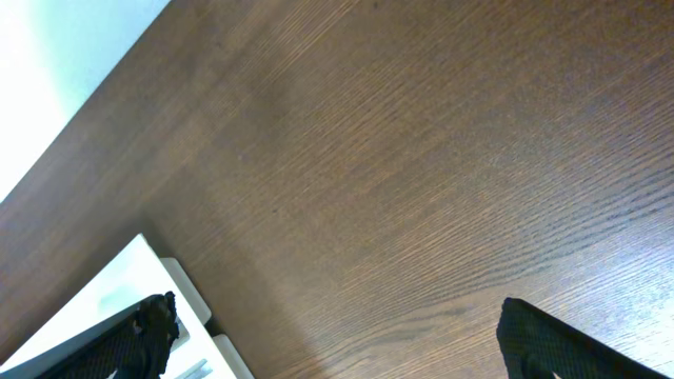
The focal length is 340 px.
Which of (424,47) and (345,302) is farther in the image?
(345,302)

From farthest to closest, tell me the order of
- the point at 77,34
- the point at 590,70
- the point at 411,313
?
1. the point at 77,34
2. the point at 411,313
3. the point at 590,70

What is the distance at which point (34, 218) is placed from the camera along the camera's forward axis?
18.18 inches

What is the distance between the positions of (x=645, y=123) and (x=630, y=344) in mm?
166

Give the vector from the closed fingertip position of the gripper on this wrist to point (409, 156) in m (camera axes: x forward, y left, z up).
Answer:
(0.202, -0.065, 0.062)

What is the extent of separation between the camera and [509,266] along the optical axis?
10.98 inches

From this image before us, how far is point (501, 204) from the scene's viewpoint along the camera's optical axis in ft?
0.908

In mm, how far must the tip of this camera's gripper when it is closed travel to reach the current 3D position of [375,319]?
244

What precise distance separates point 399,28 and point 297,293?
0.866 feet

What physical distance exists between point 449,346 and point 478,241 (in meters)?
0.099

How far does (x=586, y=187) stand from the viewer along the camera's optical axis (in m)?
0.257

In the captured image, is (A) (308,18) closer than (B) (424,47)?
No

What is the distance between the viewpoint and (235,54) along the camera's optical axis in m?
0.342

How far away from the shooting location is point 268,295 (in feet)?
1.162

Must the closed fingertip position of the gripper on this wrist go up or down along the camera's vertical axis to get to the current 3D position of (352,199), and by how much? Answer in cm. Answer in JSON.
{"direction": "up", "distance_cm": 2.4}

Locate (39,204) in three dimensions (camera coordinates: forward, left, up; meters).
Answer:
(0.456, 0.397, -0.022)

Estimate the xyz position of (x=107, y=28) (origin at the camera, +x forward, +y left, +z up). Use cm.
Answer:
(35.7, 23.9, 16.8)

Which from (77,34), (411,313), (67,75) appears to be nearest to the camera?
(411,313)

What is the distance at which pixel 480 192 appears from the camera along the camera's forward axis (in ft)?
0.922

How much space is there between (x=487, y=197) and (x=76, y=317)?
45.7 centimetres

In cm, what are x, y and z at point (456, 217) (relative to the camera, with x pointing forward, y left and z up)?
(28.9, -10.4, -2.5)

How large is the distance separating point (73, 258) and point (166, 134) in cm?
22.8

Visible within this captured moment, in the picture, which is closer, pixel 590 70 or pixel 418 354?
pixel 590 70

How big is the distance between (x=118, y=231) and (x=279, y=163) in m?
0.236

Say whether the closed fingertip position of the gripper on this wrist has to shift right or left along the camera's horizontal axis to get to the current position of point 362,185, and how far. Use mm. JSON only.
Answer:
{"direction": "right", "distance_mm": 26}

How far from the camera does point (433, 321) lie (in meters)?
0.303

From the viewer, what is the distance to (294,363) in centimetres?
35.2
